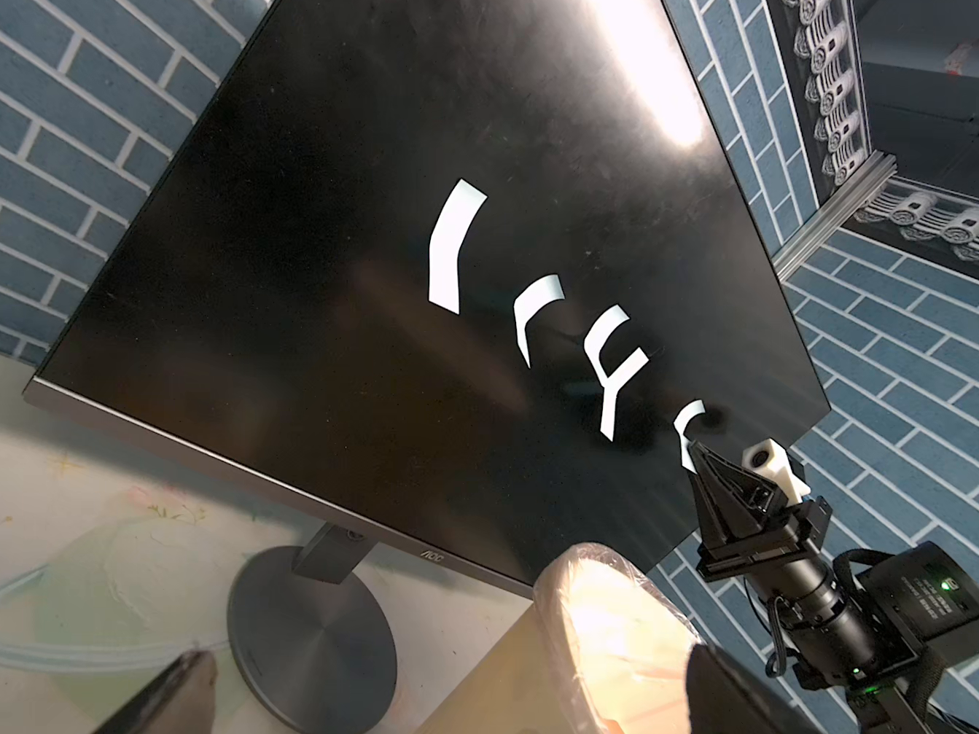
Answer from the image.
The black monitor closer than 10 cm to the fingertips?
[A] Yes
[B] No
B

